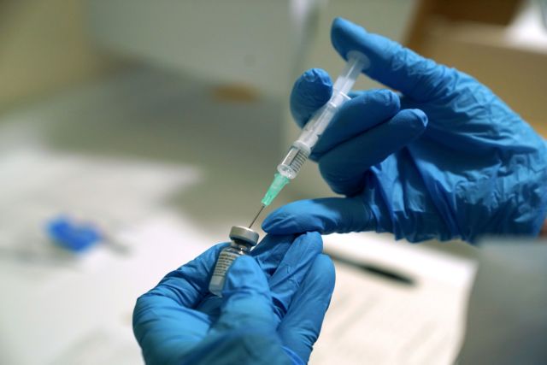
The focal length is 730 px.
Input: Is the syringe less than 20 cm out from the lens? Reply YES or NO.
Output: NO
Input: Which is farther out, the vaccine vial or the blue object on table located at (73, 234)?
Output: blue object on table
Input: how far away is the vaccine vial located at (231, 254) from the syringe located at (314, 128)
[centimetres] Number only.
Output: 8.2
Input: In this picture, how far from the camera is the point at (486, 161)? [centimetres] Number only.
Output: 40.2
Input: From the camera's point of view, which is nearer: the point at (5, 30) or the point at (199, 289)?
Output: point at (199, 289)
